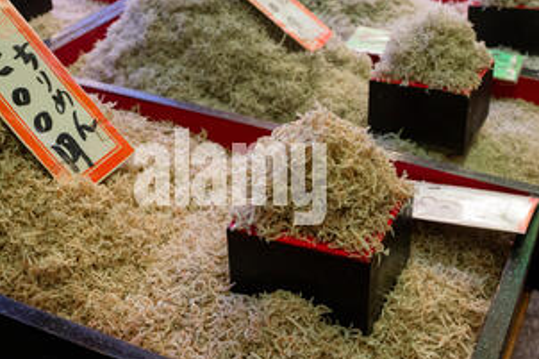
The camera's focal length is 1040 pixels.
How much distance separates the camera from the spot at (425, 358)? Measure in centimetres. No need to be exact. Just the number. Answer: 84
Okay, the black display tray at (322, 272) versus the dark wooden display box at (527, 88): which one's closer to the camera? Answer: black display tray
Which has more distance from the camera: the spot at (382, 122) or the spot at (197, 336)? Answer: spot at (382, 122)
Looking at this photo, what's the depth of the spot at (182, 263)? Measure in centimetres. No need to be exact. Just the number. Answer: 92
